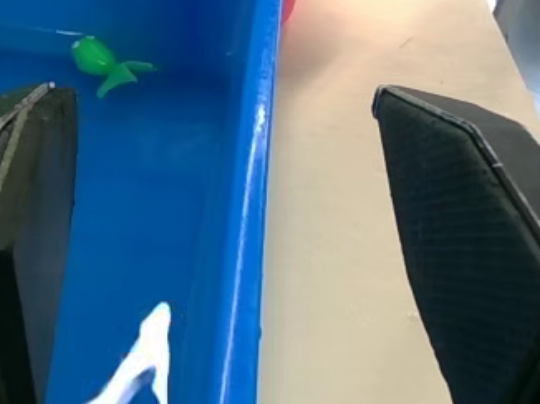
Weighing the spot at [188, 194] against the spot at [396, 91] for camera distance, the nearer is the spot at [396, 91].
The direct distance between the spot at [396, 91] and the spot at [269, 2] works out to sixteen centimetres.
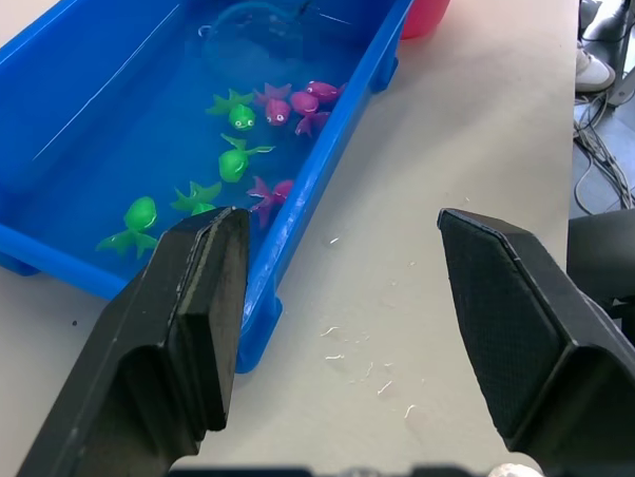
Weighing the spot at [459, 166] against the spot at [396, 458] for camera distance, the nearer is the spot at [396, 458].
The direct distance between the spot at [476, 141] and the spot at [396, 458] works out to twenty-four centimetres.
